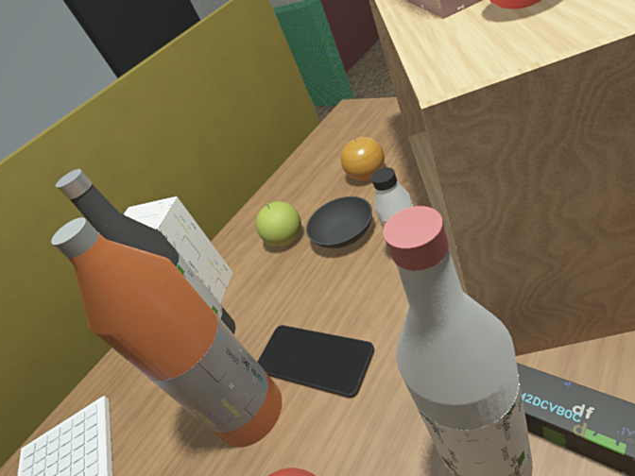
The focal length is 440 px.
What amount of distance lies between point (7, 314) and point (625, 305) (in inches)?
32.76

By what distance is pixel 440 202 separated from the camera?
67.0 cm

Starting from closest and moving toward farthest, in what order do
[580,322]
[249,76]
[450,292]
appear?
[450,292] < [580,322] < [249,76]

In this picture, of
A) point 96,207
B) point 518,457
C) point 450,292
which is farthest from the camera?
point 96,207

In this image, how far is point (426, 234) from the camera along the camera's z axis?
0.215 m

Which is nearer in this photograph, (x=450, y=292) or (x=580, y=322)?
(x=450, y=292)

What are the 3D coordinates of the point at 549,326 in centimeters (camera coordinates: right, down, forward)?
(22.8, 8.7, 43.3)

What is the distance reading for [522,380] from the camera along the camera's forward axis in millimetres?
409

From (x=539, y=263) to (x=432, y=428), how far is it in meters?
0.167

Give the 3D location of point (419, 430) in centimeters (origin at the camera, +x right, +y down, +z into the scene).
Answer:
(10.4, 19.5, 45.0)

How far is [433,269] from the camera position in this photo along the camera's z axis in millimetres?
224

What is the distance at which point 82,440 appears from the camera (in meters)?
0.585

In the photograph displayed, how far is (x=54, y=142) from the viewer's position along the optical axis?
0.713 meters

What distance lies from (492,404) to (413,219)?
0.444 feet

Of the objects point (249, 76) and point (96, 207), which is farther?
point (249, 76)

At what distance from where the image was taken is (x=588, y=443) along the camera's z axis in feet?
1.185

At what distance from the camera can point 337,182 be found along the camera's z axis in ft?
2.709

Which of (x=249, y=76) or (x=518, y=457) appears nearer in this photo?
(x=518, y=457)

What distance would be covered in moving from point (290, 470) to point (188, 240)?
0.365 m

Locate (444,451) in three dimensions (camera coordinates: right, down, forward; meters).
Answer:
(0.098, 0.164, 0.339)

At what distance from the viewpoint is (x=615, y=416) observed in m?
0.361

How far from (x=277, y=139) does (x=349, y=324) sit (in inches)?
24.93

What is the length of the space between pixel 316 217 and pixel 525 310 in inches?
15.10
